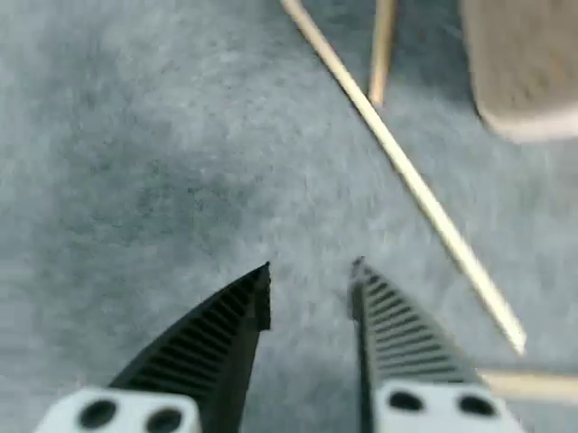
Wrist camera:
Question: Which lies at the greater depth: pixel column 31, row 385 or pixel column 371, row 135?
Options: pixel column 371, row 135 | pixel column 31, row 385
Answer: pixel column 31, row 385

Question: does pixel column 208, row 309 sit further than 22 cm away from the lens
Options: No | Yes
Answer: No

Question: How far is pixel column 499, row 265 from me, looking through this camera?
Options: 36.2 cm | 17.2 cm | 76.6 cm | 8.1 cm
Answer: 17.2 cm

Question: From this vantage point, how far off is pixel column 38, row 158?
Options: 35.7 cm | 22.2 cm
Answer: 22.2 cm

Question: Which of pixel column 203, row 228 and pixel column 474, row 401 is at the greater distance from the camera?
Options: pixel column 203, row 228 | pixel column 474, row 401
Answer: pixel column 203, row 228

